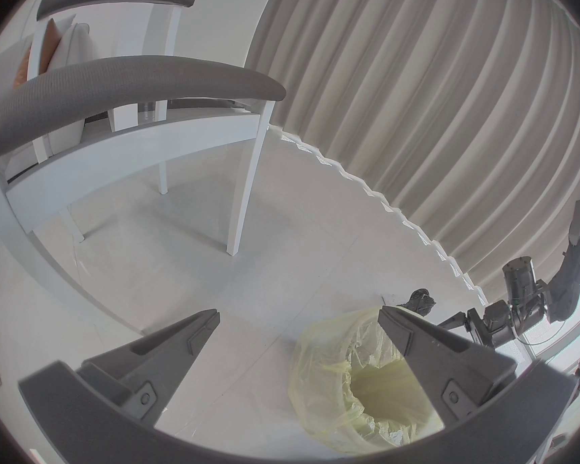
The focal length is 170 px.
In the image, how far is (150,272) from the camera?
0.389 meters

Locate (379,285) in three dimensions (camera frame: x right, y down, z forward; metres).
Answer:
(0.355, 0.215, 0.637)

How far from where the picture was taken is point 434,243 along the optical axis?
105.6 centimetres

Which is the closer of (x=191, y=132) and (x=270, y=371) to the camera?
(x=191, y=132)

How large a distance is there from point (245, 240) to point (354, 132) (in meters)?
1.136

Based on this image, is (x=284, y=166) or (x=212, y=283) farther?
(x=284, y=166)

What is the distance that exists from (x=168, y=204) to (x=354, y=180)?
1226 millimetres

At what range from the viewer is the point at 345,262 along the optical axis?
0.659 m

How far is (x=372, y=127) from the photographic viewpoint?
3.263 feet

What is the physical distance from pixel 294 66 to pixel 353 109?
2.130ft

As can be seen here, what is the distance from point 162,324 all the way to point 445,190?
1507 mm

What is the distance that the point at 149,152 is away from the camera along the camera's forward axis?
0.126 m

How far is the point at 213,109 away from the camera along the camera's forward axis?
1414mm

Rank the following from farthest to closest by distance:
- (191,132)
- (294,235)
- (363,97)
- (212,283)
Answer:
(363,97), (294,235), (212,283), (191,132)

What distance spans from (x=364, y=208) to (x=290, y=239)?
609 mm

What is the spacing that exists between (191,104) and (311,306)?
1.871m

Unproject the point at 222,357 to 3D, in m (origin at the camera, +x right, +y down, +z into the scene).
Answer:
(-0.153, 0.282, 0.333)

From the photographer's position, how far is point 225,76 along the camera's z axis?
0.448ft

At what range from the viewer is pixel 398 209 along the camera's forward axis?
3.816 feet

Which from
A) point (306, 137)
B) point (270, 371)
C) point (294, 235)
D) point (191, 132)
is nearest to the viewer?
point (191, 132)

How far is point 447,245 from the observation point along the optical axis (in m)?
0.992

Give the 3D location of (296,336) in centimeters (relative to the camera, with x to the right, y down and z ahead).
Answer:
(1.6, 27.4, 42.3)

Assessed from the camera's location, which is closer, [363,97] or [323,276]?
[323,276]
